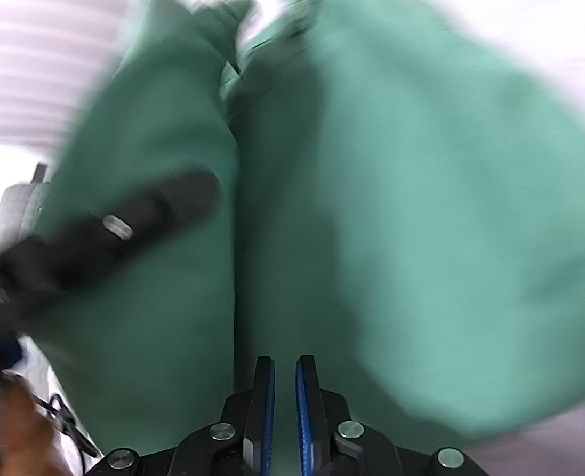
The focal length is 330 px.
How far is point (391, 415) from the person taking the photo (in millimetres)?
114

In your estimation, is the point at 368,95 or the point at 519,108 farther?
the point at 368,95

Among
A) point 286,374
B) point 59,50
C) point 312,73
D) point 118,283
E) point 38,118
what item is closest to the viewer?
point 118,283

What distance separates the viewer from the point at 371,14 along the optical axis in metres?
0.16

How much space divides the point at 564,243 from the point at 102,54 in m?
1.92

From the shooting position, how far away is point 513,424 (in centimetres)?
8.0

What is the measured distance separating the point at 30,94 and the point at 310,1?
2016 mm

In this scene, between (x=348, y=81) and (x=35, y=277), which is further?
(x=348, y=81)

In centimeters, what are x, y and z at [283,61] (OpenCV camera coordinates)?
(-0.5, -11.9, 19.8)

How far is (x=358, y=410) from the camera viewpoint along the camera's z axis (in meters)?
0.12

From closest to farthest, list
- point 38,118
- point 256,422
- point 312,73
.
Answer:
1. point 256,422
2. point 312,73
3. point 38,118

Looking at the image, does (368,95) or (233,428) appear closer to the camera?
(233,428)

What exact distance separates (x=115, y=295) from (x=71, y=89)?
6.543 ft

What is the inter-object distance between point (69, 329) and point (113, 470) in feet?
0.21

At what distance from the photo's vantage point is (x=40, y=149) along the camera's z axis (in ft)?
5.75

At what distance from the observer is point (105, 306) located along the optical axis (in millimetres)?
108

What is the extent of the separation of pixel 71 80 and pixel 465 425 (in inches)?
81.36

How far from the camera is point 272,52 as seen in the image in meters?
0.21

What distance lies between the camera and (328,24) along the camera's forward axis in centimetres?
17.8

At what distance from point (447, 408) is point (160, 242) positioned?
0.406 ft

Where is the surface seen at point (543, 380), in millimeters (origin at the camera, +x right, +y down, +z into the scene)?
(86, 44, 79)

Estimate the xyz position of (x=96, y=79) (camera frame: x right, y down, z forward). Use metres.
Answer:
(-1.066, -0.929, 1.450)

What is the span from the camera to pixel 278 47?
205 millimetres
